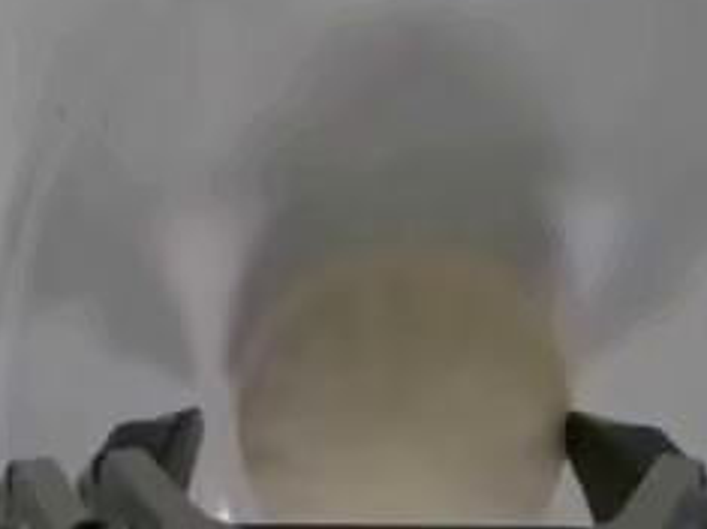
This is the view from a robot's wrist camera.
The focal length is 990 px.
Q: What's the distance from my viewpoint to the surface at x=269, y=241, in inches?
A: 9.7 inches
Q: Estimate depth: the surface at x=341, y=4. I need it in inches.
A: 9.4 inches
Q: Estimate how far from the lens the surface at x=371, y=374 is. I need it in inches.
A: 9.5 inches
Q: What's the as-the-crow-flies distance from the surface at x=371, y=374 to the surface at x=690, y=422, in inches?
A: 3.3 inches
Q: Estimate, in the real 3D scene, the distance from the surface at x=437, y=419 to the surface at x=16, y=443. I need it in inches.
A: 4.2 inches
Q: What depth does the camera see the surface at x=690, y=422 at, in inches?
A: 10.0 inches
